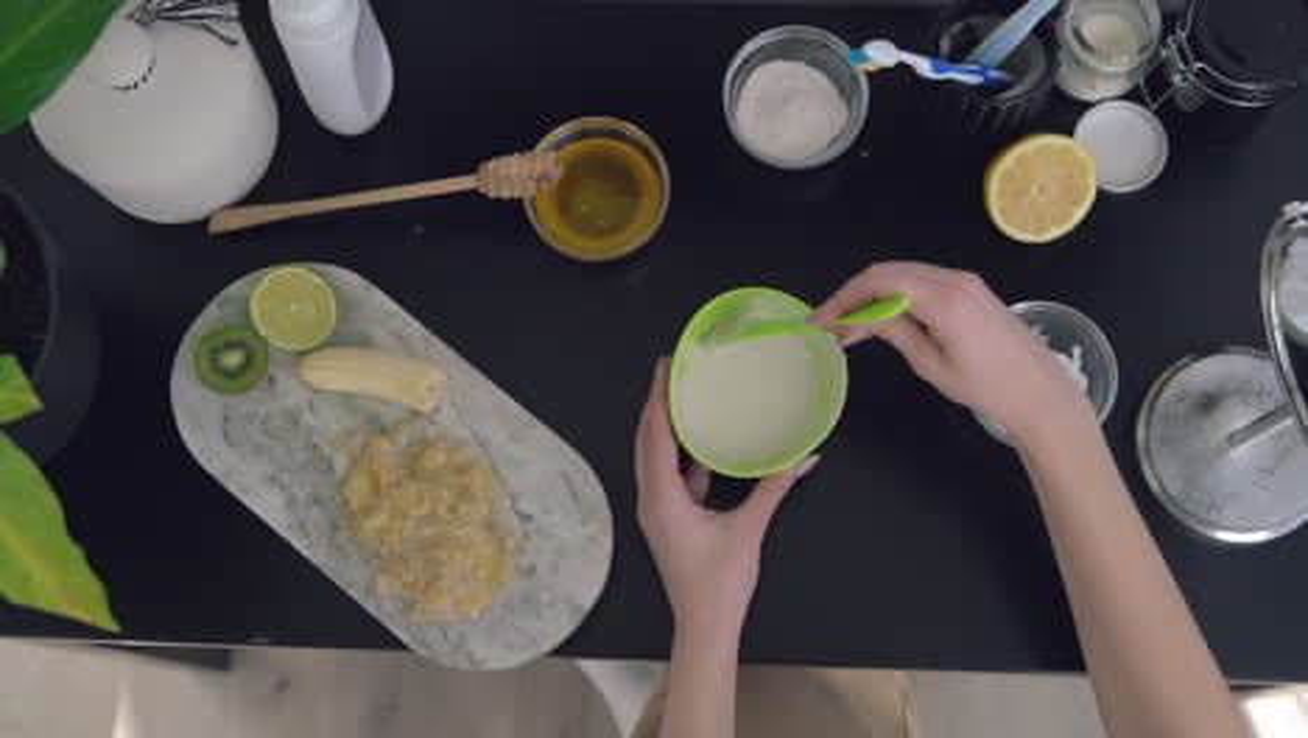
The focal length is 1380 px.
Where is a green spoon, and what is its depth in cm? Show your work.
Position in the image: (806, 325)
Opposite edges: (714, 342), (912, 303)
Span in pixels = sqrt((912 - 714)^2 + (342 - 303)^2) = 202 px
Actual span: about 9.3 cm
Depth = focal length * actual span / span in pixels = 1380 * 9.3 / 202 = 63.5 cm
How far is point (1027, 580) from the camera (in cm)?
70.8
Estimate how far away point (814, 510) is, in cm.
71.6
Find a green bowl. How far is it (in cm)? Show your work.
Position in the image: (823, 389)
Opposite edges: (742, 289), (783, 468)
Span in pixels = sqrt((783 - 742)^2 + (468 - 289)^2) = 184 px
Actual span: about 9.3 cm
Depth = focal length * actual span / span in pixels = 1380 * 9.3 / 184 = 69.8 cm
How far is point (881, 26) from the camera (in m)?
0.746
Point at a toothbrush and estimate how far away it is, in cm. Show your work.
Position in the image: (926, 65)
Opposite edges: (851, 51), (1010, 79)
Span in pixels = sqrt((1010 - 851)^2 + (79 - 51)^2) = 161 px
Actual span: about 7.9 cm
Depth = focal length * actual span / span in pixels = 1380 * 7.9 / 161 = 67.7 cm
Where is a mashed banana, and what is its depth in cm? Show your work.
Position in the image: (431, 524)
Opposite edges: (381, 434), (479, 613)
Span in pixels = sqrt((479 - 381)^2 + (613 - 434)^2) = 204 px
Actual span: about 10.6 cm
Depth = focal length * actual span / span in pixels = 1380 * 10.6 / 204 = 71.7 cm
